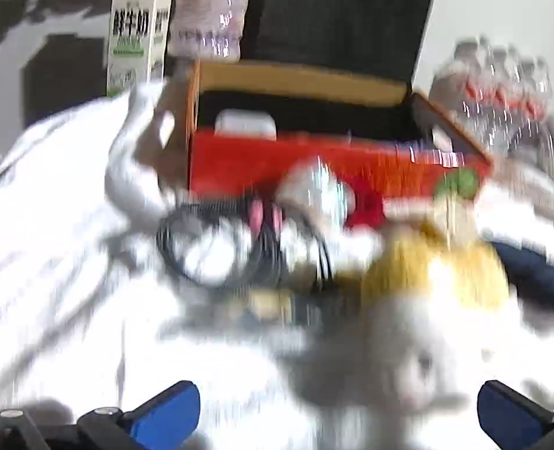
Estimate how far from the lens the spot at 215,384 is. No need to be exact. -> 23 cm
How far apart are the spot at 436,22 and the spot at 215,384 in real space, point to point? No need to be exact. -> 72 cm
What's the z-distance of the spot at 436,22 from the camera? No need to be exact. -> 69 cm
